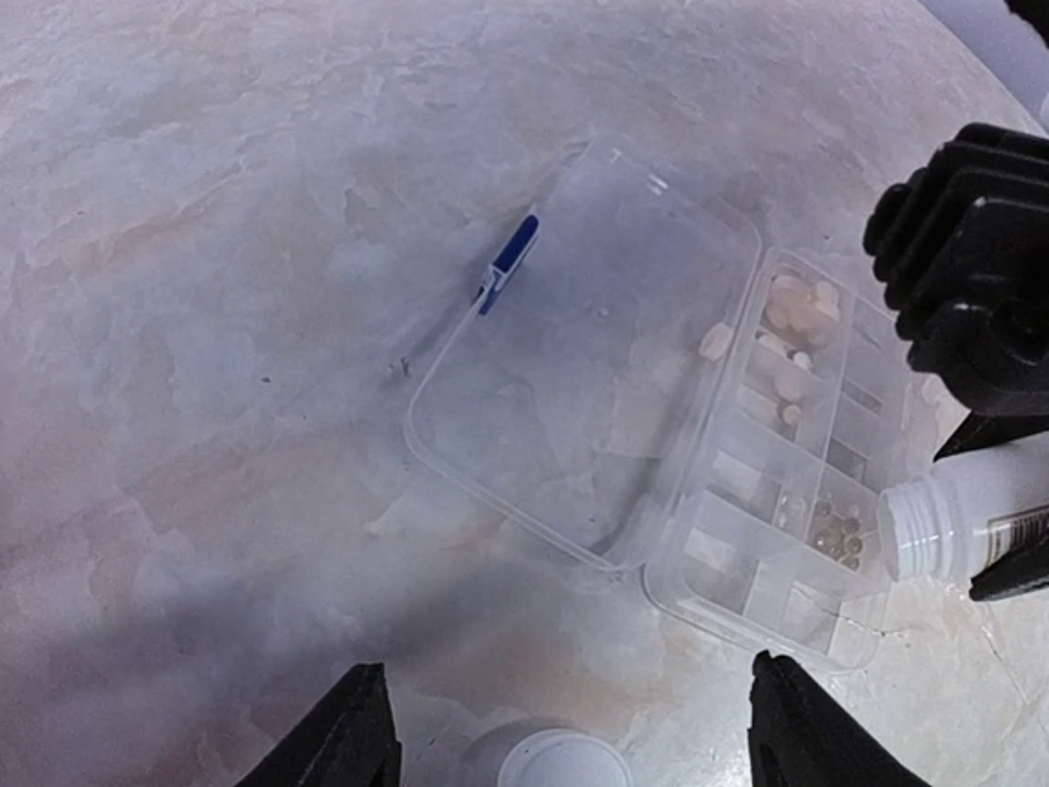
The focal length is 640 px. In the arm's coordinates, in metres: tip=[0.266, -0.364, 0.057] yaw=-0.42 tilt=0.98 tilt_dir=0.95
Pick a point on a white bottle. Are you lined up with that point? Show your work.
White bottle: at (986, 501)
Where the gripper would land if lowered vertically: (511, 694)
Gap right in the image ≈ 0.102 m
Gap up in the image ≈ 0.032 m
Image right, in the arm's axes = (cos(yaw), sin(yaw)) = (cos(-0.42), sin(-0.42)) = (0.913, -0.408)
Image up, in the arm's axes = (-sin(yaw), cos(yaw)) = (0.408, 0.913)
Move = gap right × image right + gap up × image up = 0.102 × (0.913, -0.408) + 0.032 × (0.408, 0.913) = (0.106, -0.012) m
Goal = tip + move = (0.266, -0.364) + (0.106, -0.012) = (0.372, -0.376) m
Distance to move = √(0.106² + (-0.012)²) = 0.107 m
Lined up (within 0.02 m)? 0.107 ≥ 0.02, so no
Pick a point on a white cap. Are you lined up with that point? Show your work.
White cap: at (560, 769)
Where the gripper would land if lowered vertically: (511, 694)
Gap right in the image ≈ 0.012 m
Gap up in the image ≈ -0.019 m
Image right, in the arm's axes = (cos(yaw), sin(yaw)) = (cos(-0.42), sin(-0.42)) = (0.913, -0.408)
Image up, in the arm's axes = (-sin(yaw), cos(yaw)) = (0.408, 0.913)
Move = gap right × image right + gap up × image up = 0.012 × (0.913, -0.408) + (-0.019) × (0.408, 0.913) = (0.003, -0.022) m
Goal = tip + move = (0.266, -0.364) + (0.003, -0.022) = (0.269, -0.386) m
Distance to move = √(0.003² + (-0.022)²) = 0.022 m
Lined up (within 0.02 m)? 0.022 ≥ 0.02, so no
